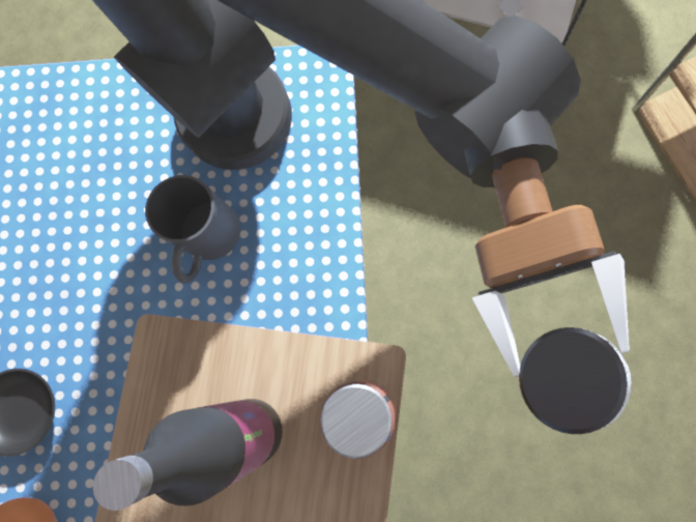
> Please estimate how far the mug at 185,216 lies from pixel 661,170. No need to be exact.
My estimate is 1422 millimetres.
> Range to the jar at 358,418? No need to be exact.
Somewhere near 534 millimetres.
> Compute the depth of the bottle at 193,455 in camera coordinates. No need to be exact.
Somewhere near 436 millimetres.
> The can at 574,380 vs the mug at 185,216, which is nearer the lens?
the can
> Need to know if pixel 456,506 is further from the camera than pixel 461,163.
Yes.
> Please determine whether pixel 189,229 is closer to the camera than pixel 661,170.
Yes.
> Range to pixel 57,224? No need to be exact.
Approximately 731 millimetres.
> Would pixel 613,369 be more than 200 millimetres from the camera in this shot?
Yes.
